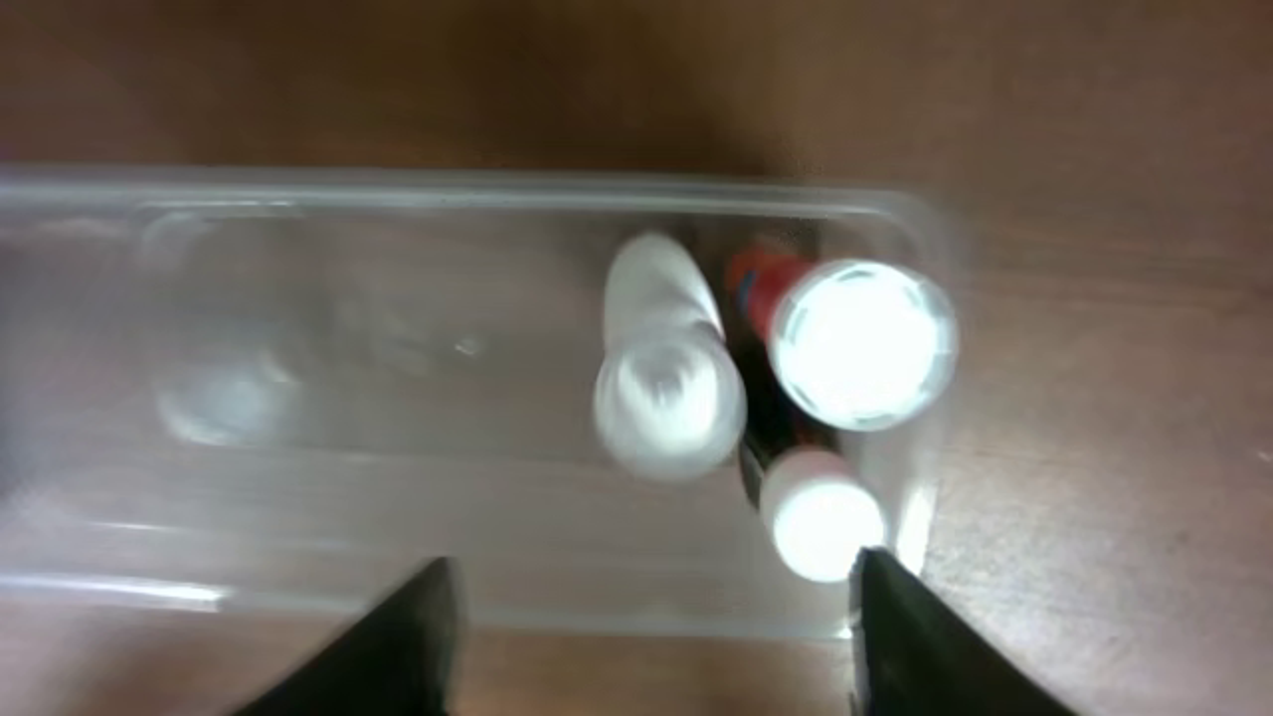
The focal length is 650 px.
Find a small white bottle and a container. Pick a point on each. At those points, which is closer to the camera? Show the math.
Small white bottle: pixel (661, 366), depth ≈ 15.5 cm
Container: pixel (303, 347), depth ≈ 28.9 cm
Depths: 15.5 < 28.9
Answer: small white bottle
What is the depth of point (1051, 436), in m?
0.280
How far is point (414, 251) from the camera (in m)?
0.276
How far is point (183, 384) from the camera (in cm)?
29.7
